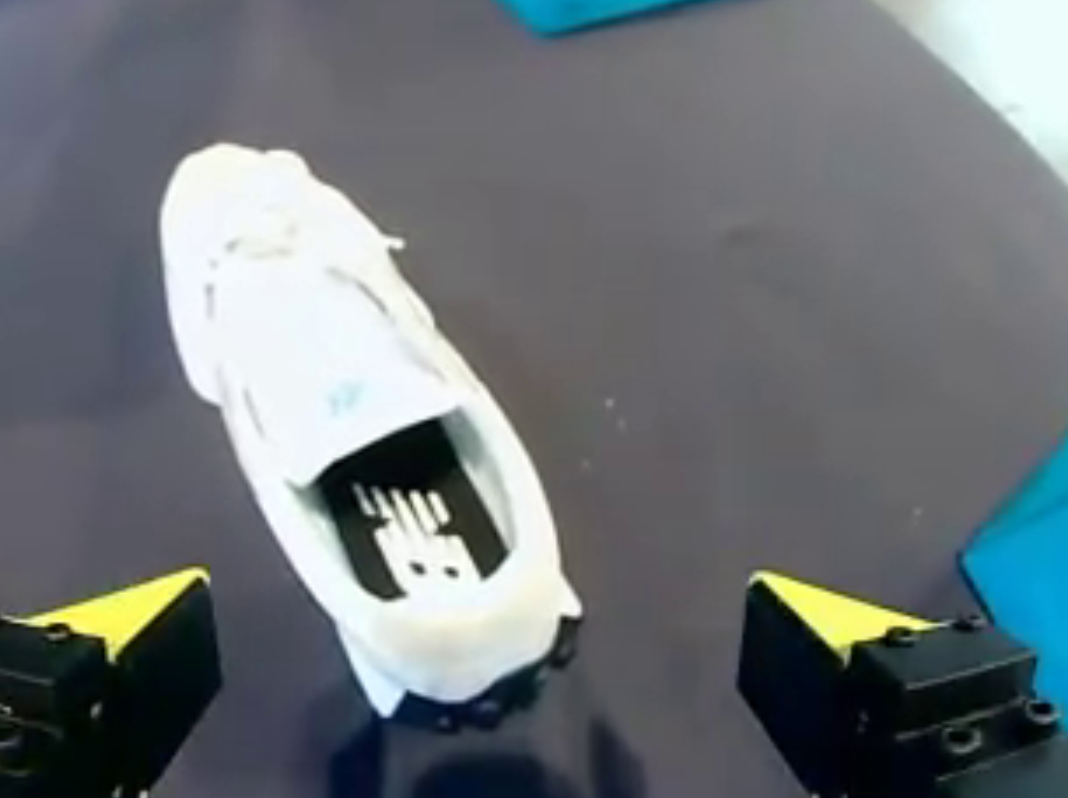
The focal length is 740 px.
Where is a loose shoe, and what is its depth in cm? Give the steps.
Location: (351, 404)
Opposite edges: (249, 488), (469, 364)
Size in pixels = √((469 - 249)² + (488 - 364)²) = 253 px
True size ≈ 8.7 cm
Distance from the camera = focal length × true size / size in pixels = 740 × 8.7 / 253 = 25.4 cm
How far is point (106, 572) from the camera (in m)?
0.290
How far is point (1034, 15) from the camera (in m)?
2.127
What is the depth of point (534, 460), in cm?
32.9
